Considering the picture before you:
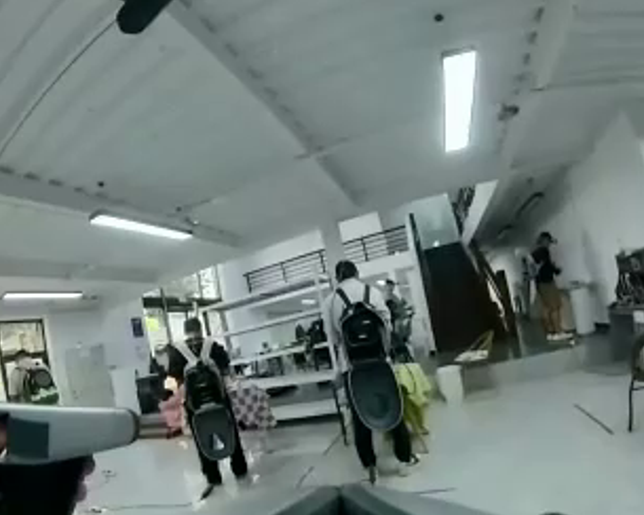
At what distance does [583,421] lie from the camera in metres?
1.817

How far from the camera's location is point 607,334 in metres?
3.170

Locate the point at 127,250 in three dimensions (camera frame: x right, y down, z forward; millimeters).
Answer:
(-2721, -189, 4182)

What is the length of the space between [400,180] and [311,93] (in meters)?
2.096

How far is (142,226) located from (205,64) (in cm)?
188.8

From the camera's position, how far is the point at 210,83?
2.051 meters

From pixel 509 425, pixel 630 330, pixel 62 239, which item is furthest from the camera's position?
pixel 62 239

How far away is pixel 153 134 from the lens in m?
2.340

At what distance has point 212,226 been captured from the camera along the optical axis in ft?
14.262

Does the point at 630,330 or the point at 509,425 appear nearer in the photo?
the point at 509,425

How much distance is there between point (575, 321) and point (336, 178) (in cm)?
396.4

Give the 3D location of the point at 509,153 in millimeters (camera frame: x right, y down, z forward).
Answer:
(2149, -1296, 3410)

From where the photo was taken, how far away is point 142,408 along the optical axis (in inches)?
222.55

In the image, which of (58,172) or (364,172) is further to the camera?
(364,172)

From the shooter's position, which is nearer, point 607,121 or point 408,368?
point 408,368

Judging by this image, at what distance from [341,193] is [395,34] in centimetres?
198.5

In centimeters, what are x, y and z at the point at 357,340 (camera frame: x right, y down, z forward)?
(23.3, 53.5, 199.6)

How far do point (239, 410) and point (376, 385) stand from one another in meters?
1.803

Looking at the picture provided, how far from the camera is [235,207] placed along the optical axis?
3.964m

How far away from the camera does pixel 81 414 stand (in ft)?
0.457

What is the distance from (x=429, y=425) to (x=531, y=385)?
1.454m

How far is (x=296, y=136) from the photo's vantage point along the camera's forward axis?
262.9 centimetres

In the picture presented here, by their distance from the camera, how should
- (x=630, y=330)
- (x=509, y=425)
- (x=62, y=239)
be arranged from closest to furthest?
(x=509, y=425), (x=630, y=330), (x=62, y=239)
